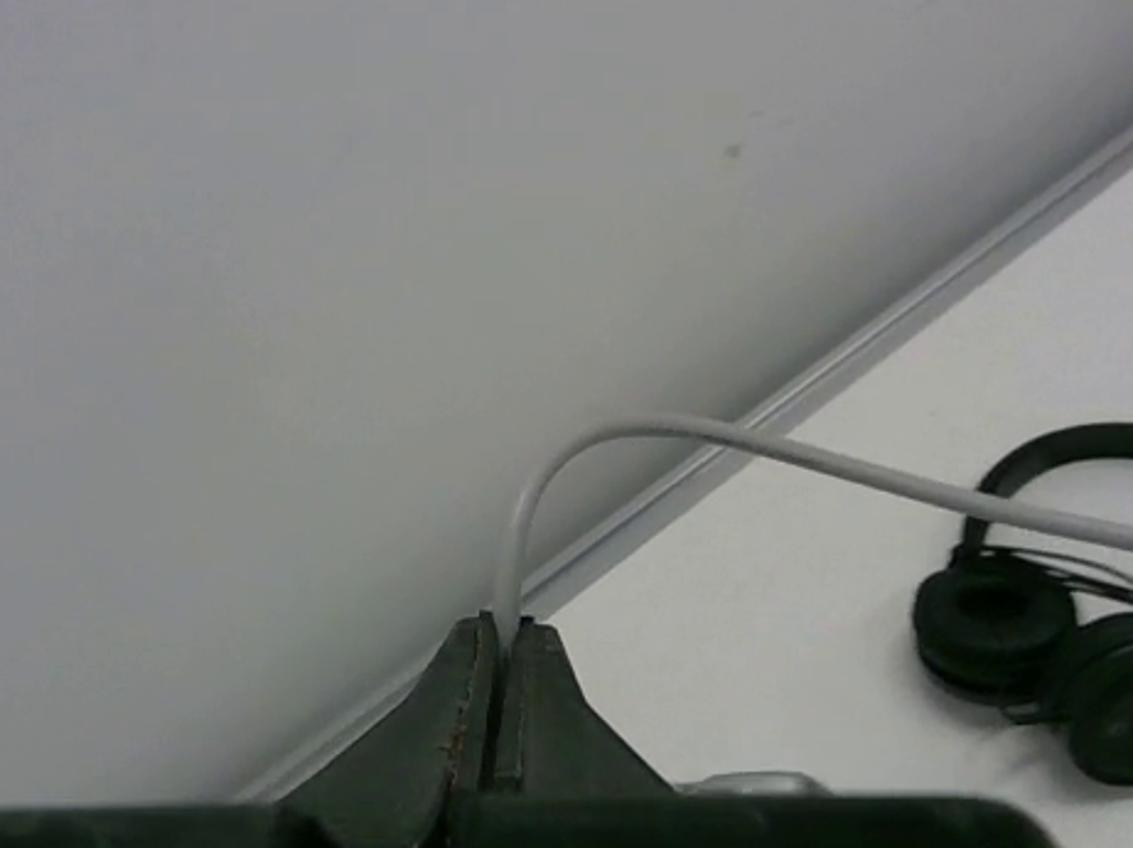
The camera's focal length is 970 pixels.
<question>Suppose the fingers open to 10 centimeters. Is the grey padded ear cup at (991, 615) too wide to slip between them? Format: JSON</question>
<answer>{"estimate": false}</answer>
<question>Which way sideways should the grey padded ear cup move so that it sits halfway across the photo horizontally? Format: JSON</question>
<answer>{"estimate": "left"}</answer>
